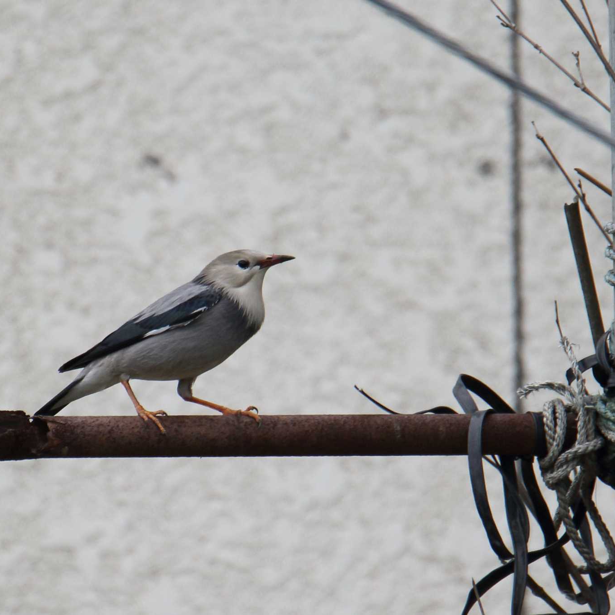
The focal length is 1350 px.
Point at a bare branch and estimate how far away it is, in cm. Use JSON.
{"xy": [571, 184], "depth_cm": 91.7}
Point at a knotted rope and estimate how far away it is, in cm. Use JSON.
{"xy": [574, 461], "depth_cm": 88.8}
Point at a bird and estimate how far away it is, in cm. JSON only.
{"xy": [179, 336], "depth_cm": 108.3}
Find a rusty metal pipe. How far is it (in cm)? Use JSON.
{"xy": [204, 438], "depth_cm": 93.0}
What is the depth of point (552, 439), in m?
0.89
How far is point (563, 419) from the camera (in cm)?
89.1
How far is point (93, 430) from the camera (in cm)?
90.6
